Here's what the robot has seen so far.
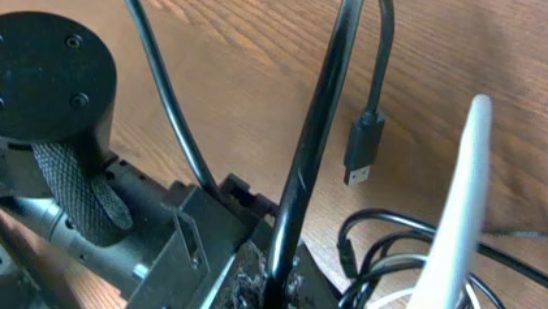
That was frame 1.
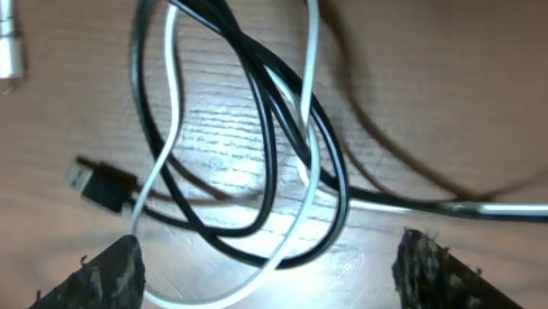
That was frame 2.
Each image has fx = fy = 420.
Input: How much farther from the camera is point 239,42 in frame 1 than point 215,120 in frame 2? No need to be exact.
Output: 13 inches
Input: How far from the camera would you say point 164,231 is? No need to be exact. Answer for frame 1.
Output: 8 inches
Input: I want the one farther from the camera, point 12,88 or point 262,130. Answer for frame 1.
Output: point 262,130
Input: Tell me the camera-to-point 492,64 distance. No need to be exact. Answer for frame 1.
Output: 16 inches
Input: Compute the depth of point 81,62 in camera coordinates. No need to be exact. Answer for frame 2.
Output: 7 inches
